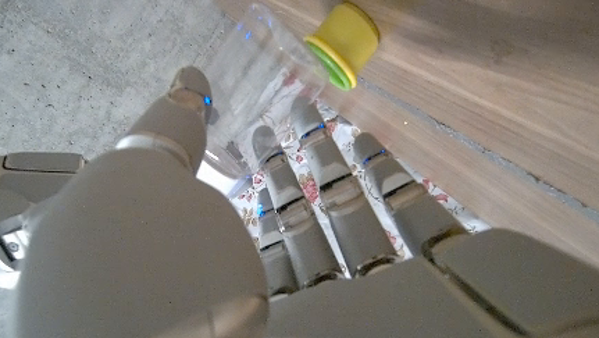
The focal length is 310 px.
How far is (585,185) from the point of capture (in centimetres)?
21.4

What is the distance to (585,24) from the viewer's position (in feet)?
0.426

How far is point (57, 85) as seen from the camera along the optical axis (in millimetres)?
646

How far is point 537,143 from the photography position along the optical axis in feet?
0.707

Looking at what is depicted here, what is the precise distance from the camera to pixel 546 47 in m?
0.151

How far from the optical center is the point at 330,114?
0.743 m

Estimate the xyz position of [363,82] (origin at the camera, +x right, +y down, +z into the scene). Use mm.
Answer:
(71, -89, 385)

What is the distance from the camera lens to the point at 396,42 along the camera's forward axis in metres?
0.245

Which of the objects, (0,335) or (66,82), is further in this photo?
(0,335)

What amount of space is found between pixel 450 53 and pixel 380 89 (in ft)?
0.513

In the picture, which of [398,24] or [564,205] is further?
[564,205]

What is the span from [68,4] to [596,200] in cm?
81.4

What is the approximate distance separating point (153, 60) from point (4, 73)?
0.299m

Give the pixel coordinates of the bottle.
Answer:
(243, 63)

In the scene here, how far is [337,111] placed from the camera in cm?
70.3

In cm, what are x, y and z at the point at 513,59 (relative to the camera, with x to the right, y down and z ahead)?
(10.1, -4.7, 17.1)

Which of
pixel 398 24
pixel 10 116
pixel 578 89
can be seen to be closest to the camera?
pixel 578 89

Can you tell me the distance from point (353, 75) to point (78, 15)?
0.656 metres
